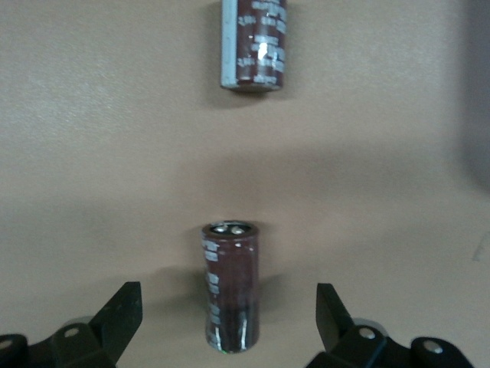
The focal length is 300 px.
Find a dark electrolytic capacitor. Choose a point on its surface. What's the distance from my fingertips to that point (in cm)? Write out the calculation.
Where the fingertips would meet: pixel (228, 299), depth: about 16.4 cm
Dark electrolytic capacitor: pixel (230, 287), depth: about 14.2 cm
Ahead = object depth - fingertip depth = 14.2 - 16.4 = -2.2 cm
Right of the fingertips: about 0.2 cm
Down from the fingertips: about -1.4 cm
Total distance = sqrt(ahead^2 + right^2 + down^2) = sqrt((-2.2)^2 + 0.2^2 + (-1.4)^2) = 2.6 cm
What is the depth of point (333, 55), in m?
0.153
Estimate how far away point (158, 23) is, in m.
0.145
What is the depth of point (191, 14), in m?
0.145
